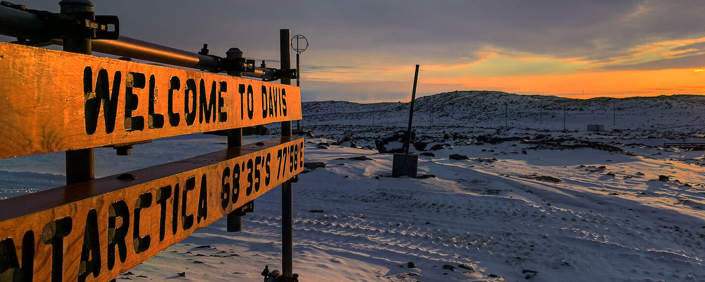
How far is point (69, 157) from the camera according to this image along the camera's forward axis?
173 cm

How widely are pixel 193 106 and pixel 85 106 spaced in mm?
680

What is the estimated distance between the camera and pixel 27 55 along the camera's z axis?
4.04 ft

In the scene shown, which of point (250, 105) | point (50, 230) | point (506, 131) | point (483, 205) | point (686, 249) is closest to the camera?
point (50, 230)

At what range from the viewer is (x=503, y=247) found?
334 inches

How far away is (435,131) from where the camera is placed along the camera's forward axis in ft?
206

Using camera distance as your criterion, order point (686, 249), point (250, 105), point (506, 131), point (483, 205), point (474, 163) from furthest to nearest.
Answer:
point (506, 131), point (474, 163), point (483, 205), point (686, 249), point (250, 105)

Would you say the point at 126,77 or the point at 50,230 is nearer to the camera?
the point at 50,230

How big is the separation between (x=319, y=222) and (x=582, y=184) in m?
10.3

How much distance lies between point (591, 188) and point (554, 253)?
7.64 metres

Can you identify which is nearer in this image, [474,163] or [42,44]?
[42,44]

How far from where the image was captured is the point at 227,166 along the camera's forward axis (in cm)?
241

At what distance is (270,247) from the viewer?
26.5 ft

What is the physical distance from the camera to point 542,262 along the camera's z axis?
7837 millimetres

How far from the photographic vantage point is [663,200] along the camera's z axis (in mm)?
12908

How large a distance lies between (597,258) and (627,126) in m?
73.6

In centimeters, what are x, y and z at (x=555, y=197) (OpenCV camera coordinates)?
(560, 155, 1310)

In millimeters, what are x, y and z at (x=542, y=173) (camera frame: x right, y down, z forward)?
(7593, 1292, 18978)

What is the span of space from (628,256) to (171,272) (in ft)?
23.9

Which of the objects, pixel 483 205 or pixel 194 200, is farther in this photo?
pixel 483 205

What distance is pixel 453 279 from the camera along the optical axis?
694cm

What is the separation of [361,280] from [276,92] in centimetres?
398

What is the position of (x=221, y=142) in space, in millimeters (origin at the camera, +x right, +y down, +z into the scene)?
(-6162, 74, 23104)
